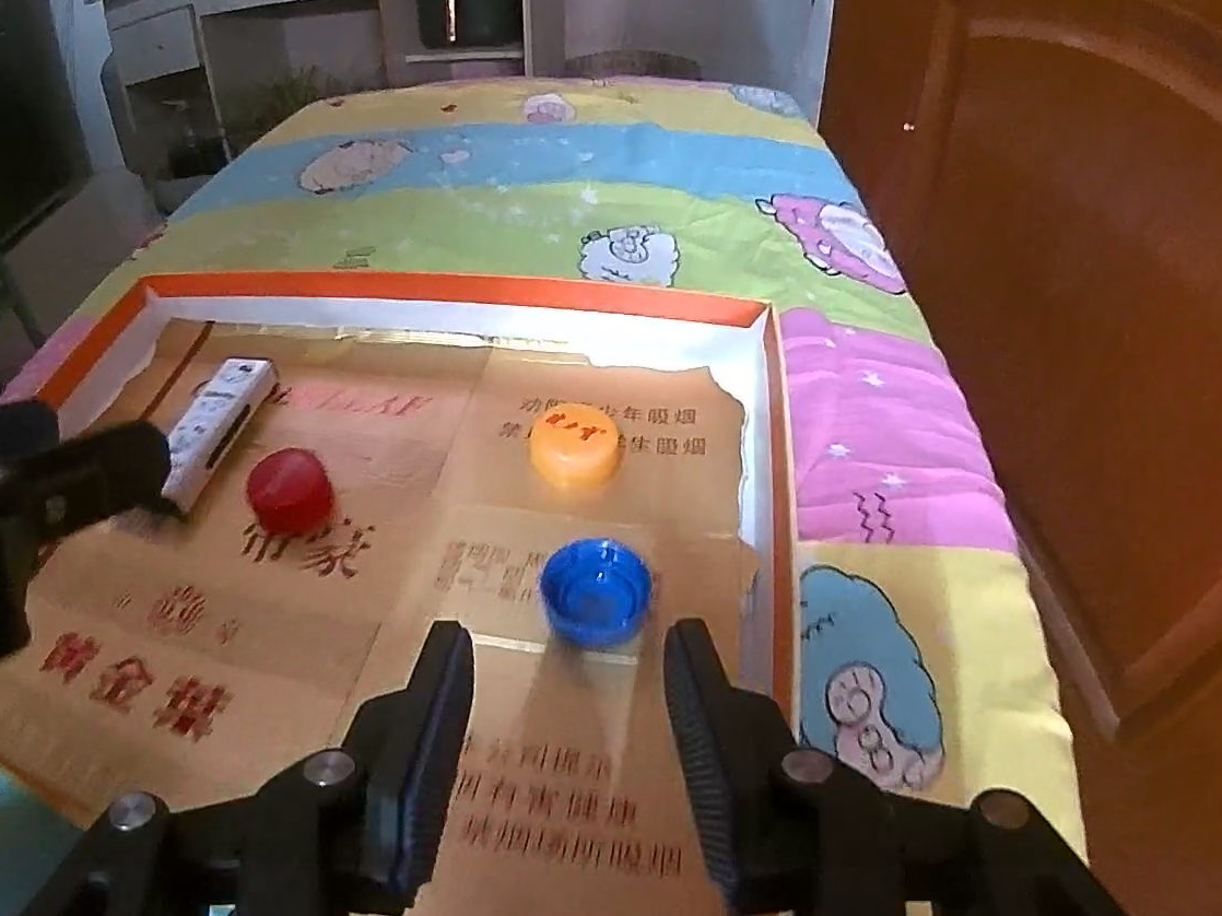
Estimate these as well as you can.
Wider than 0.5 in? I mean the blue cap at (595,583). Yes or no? Yes.
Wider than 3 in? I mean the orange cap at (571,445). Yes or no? No.
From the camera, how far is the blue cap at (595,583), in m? Somewhere near 0.184 m.
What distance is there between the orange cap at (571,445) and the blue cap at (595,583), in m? Just about 0.054 m.
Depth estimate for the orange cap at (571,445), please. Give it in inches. That's 8.7 in.
